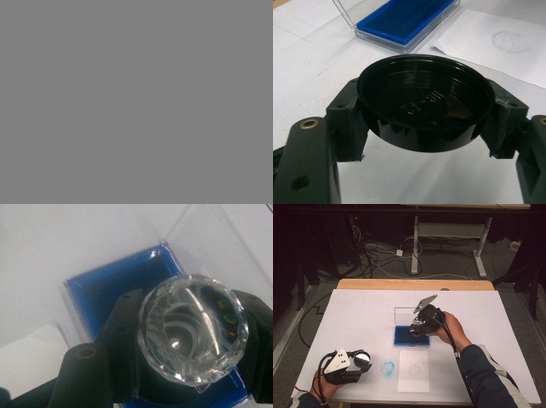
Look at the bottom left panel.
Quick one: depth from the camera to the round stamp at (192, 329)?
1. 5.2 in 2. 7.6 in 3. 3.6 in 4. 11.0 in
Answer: 3. 3.6 in
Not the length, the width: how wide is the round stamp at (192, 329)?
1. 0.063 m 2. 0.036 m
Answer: 2. 0.036 m
